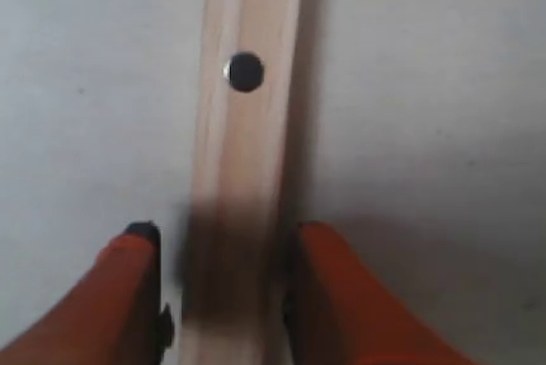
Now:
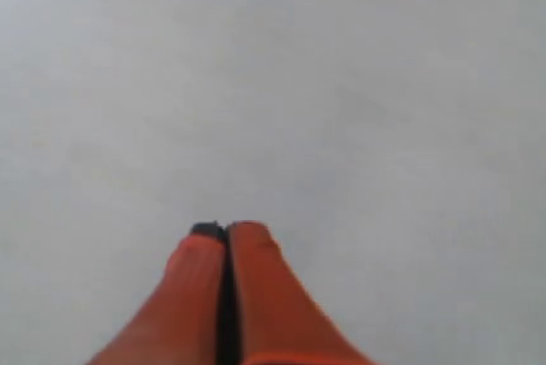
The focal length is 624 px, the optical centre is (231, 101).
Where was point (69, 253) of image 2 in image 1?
out of view
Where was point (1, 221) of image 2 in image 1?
out of view
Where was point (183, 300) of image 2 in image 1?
on the gripper
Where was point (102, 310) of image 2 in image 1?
out of view
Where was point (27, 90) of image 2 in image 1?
out of view
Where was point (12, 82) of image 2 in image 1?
out of view
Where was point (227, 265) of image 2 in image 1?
on the gripper
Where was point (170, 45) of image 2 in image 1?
out of view
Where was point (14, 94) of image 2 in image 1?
out of view
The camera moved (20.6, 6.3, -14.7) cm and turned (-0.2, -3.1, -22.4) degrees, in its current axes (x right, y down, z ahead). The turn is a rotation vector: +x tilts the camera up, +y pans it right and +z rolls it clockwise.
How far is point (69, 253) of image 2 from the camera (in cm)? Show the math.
In image 1: out of view, so can't triangulate
Depth ≈ 26.5 cm
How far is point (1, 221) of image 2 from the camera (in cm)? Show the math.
In image 1: out of view, so can't triangulate
Depth ≈ 26.8 cm
